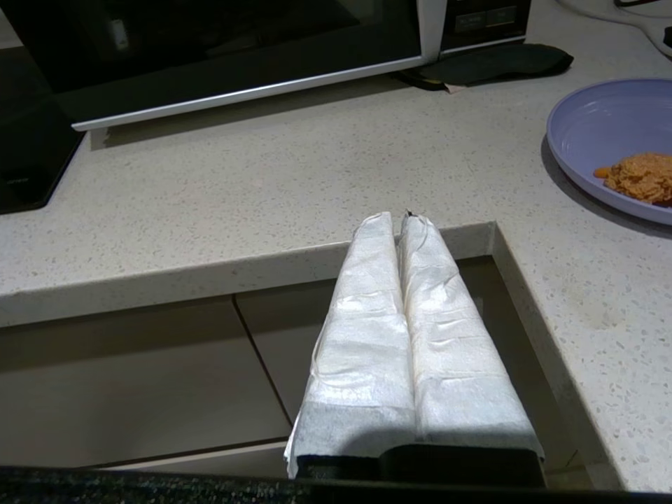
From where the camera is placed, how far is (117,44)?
412mm

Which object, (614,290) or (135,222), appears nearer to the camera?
(614,290)

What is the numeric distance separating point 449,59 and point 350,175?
201mm

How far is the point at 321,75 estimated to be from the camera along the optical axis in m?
0.47

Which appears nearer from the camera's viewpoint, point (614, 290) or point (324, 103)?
point (614, 290)

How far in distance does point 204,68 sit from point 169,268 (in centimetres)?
21.4

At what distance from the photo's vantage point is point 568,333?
0.27m

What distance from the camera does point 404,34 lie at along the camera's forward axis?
17.97 inches

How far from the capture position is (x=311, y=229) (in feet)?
1.13

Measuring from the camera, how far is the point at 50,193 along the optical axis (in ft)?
1.41

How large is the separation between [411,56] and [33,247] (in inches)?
15.79

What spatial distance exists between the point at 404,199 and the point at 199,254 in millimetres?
163

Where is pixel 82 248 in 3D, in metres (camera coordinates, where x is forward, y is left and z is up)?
(0.375, 0.207, 0.003)

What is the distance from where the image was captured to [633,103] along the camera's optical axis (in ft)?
1.27

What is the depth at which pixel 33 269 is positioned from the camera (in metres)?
0.37

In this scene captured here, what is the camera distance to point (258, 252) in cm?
33.7

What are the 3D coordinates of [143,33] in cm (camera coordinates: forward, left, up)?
(41.0, 17.3, 19.7)

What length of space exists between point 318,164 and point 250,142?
85mm

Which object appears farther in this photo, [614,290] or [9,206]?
[9,206]

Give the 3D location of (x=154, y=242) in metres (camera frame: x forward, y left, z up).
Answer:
(0.365, 0.145, 0.008)

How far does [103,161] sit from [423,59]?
347 mm
